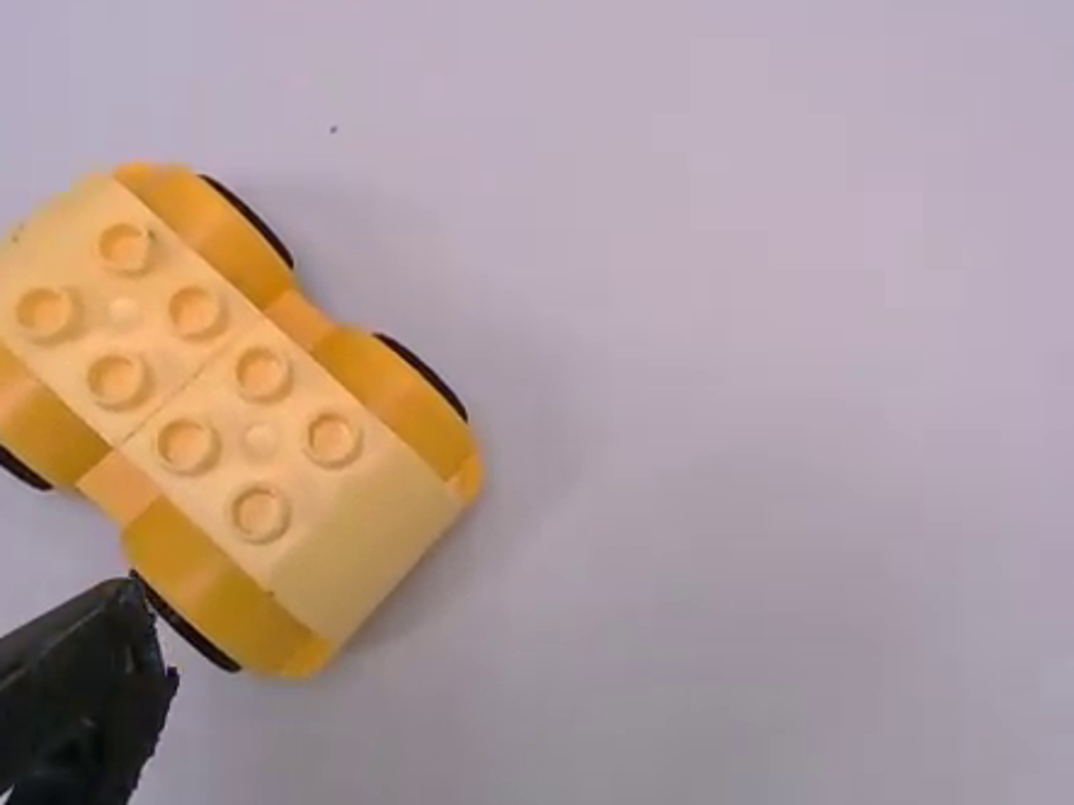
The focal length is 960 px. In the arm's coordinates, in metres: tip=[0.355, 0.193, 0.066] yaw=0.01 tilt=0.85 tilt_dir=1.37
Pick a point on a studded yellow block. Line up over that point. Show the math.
Studded yellow block: pixel (136, 347)
Where the gripper would land: (510, 642)
Offset right in the picture ≈ -0.068 m
Offset up in the picture ≈ 0.045 m
Picture right, in the arm's axes = (cos(yaw), sin(yaw)) = (cos(0.01), sin(0.01)) = (1.000, 0.010)
Picture up, in the arm's axes = (-sin(yaw), cos(yaw)) = (-0.010, 1.000)
Move = offset right * picture right + offset up * picture up = -0.068 * (1.000, 0.010) + 0.045 * (-0.010, 1.000) = (-0.068, 0.044) m
Target = tip + move = (0.355, 0.193) + (-0.068, 0.044) = (0.287, 0.237) m
Length of the move = sqrt((-0.068)^2 + 0.044^2) = 0.081 m
Lined up to begin with (within 0.02 m)? 0.081 >= 0.02, so no
